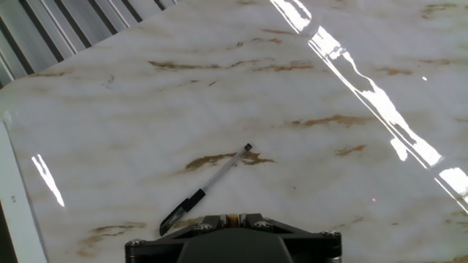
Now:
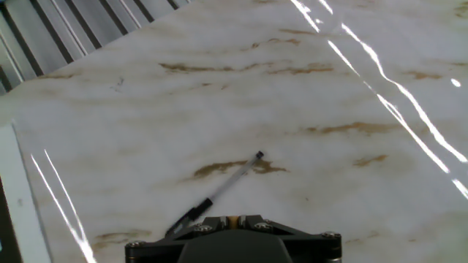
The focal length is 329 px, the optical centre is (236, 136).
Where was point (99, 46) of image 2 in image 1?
[89, 45]
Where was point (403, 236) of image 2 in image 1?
[382, 218]
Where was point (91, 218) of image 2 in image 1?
[86, 211]
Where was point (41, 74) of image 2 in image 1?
[31, 72]
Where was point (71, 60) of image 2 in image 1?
[61, 58]
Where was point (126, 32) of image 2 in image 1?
[115, 32]
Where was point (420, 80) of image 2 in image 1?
[393, 76]
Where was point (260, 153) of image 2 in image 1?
[249, 145]
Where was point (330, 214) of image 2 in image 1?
[315, 200]
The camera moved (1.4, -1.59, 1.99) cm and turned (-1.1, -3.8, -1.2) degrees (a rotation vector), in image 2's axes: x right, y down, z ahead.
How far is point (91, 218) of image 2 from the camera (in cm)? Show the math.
In image 1: (86, 211)
Lens distortion: small
Corrected for the turn = (86, 211) rotated by (1.1, 3.8, 1.2) degrees = (111, 200)
Disparity in x = 111 − 91 = 20 px
Pixels from centre = 111 − 236 = -125 px
Depth = (focal length × move right − pixels from centre × move ahead) ÷ disparity = (329 × 1.4 − (-125) × 1.99) ÷ 20 = (460.6 − (-248.75)) ÷ 20 = 709.35 ÷ 20 = 35.5 cm
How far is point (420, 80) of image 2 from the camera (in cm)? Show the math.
In image 1: (393, 76)
Lens distortion: small
Corrected for the turn = (393, 76) rotated by (1.1, 3.8, 1.2) degrees = (423, 71)
Disparity in y = 71 − 80 = -9 px, too small to triangulate
Depth by eye ≈ 44.7 cm
